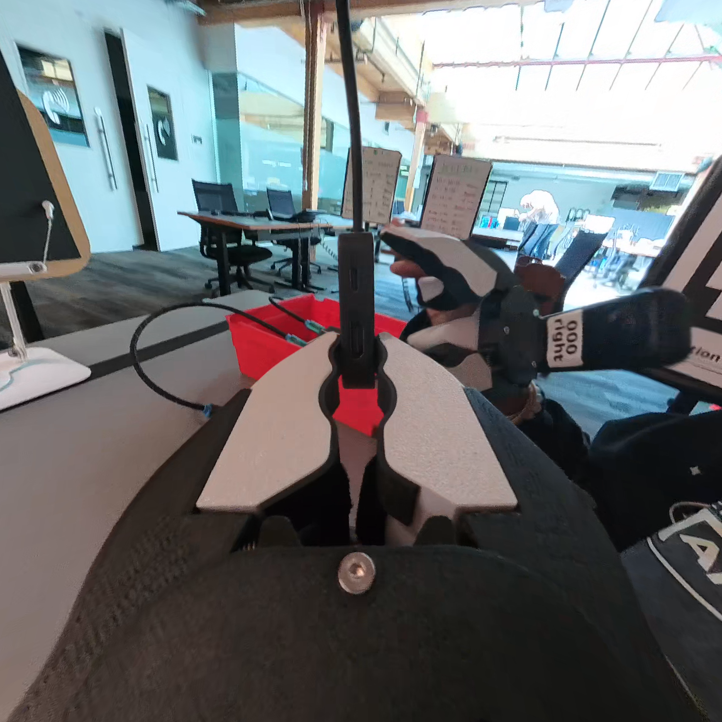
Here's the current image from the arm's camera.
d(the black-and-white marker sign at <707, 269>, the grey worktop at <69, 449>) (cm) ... 84.8
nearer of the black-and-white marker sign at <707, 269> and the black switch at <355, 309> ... black switch
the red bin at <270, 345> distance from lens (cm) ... 45.3
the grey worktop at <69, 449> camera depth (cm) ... 34.8
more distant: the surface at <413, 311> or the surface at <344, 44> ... surface at <413, 311>
